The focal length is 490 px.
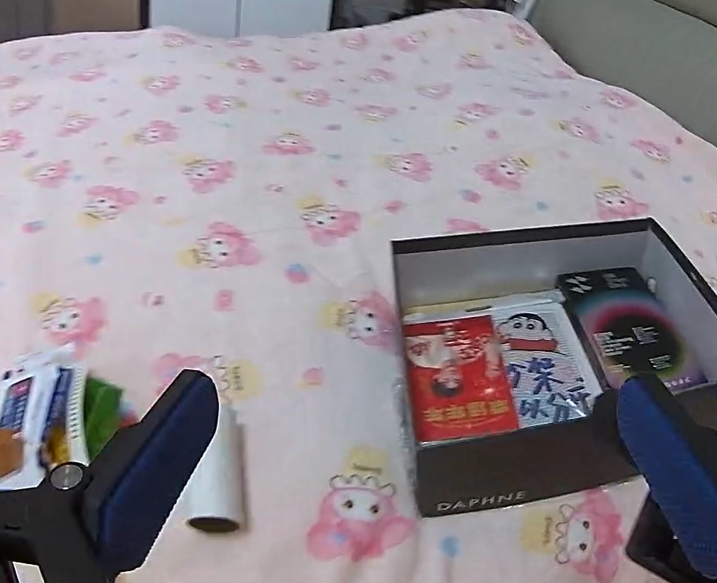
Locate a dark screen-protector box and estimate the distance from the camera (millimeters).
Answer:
(632,330), 420 millimeters

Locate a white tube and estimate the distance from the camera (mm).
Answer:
(219, 472), 355 mm

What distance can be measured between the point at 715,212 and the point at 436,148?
471mm

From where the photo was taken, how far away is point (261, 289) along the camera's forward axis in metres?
0.51

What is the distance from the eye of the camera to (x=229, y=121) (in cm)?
76.1

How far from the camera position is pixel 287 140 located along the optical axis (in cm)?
76.2

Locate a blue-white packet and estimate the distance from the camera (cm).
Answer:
(39, 409), 31.6 cm

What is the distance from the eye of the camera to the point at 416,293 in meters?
0.50

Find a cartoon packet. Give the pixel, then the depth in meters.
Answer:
(543, 369), 0.405 meters

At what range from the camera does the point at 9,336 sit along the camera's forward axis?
0.40 m

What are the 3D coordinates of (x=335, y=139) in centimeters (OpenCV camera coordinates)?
(-4.2, -25.4, 78.7)

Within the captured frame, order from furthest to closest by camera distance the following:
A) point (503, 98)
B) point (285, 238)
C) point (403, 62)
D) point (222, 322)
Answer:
point (403, 62) → point (503, 98) → point (285, 238) → point (222, 322)

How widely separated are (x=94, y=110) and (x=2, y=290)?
18.38 inches

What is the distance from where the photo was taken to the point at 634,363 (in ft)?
1.28

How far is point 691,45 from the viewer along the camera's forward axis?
72.6 centimetres

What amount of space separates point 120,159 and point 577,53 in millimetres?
1070

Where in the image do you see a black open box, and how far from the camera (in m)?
(519, 495), 0.348 m

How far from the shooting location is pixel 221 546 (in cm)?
31.3

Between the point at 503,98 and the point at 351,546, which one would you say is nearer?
the point at 351,546

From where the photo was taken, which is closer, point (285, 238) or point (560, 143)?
point (285, 238)

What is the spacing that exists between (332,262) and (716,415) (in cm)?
43.1

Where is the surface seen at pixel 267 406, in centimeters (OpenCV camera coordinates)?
(-7.9, 10.0, 40.6)

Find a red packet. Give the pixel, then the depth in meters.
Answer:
(460, 380), 0.411 meters
